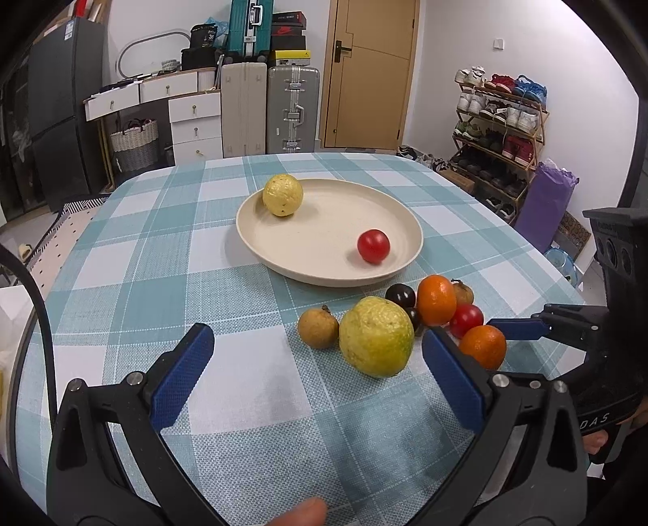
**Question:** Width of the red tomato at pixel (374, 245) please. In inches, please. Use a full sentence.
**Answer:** A grasp on the red tomato at pixel (374, 245) requires a jaw opening of about 1.4in.

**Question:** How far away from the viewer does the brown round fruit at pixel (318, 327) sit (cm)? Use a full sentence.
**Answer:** The distance between the lens and the brown round fruit at pixel (318, 327) is 18.2cm.

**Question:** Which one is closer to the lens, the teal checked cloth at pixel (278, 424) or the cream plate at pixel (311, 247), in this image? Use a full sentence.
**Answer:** Between the teal checked cloth at pixel (278, 424) and the cream plate at pixel (311, 247), the lens is nearest to the teal checked cloth.

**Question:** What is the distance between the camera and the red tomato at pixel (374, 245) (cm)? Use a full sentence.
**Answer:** The depth of the red tomato at pixel (374, 245) is 27.2cm.

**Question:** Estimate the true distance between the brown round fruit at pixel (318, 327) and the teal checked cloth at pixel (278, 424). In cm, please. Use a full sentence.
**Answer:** The estimated distance from the teal checked cloth at pixel (278, 424) to the brown round fruit at pixel (318, 327) is 8.0cm.

